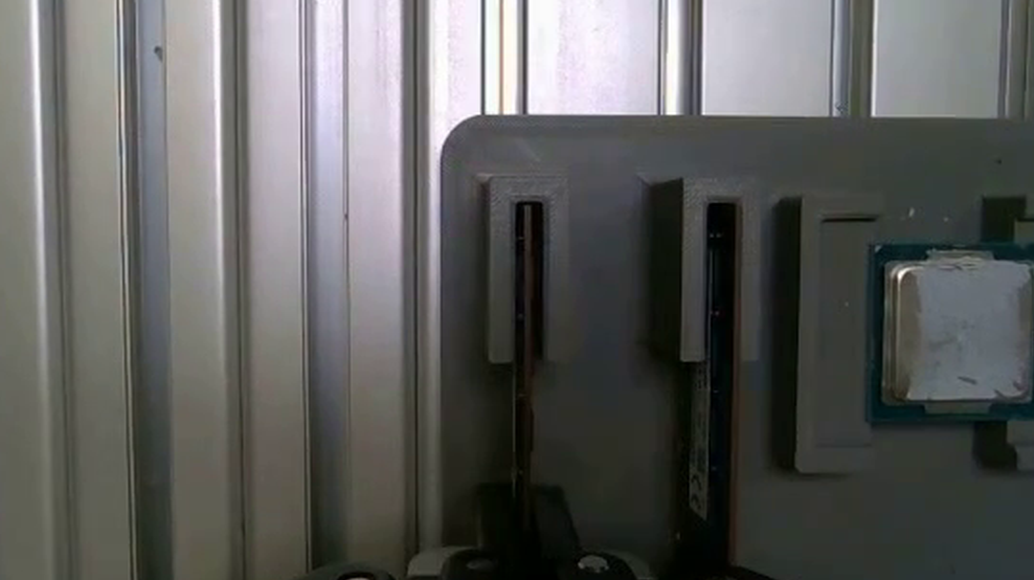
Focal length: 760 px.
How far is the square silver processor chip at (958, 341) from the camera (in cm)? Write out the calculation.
Actual size ≈ 3.2 cm
Edge pixels: (958, 251), (958, 404)
Size in the image = 404 − 251 = 153 px
Distance from the camera = focal length × actual size ÷ size in the image = 760 × 3.2 ÷ 153 = 15.9 cm
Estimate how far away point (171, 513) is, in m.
0.17
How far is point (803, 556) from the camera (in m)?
0.17
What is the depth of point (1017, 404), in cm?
15.8
